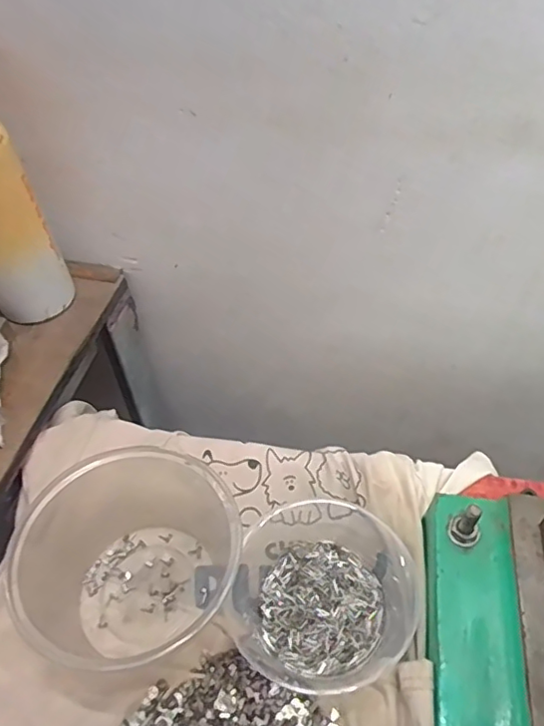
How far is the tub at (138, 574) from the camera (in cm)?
39.9
